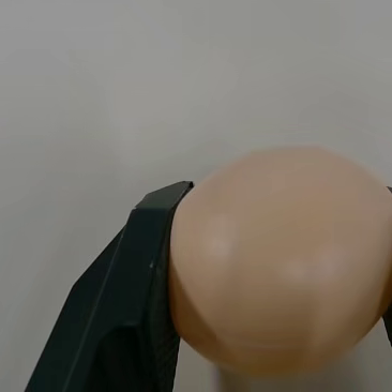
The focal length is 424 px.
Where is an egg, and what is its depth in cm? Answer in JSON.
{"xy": [283, 255], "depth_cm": 6.7}
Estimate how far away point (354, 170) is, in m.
0.082
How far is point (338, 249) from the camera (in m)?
0.068
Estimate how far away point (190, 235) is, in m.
0.070
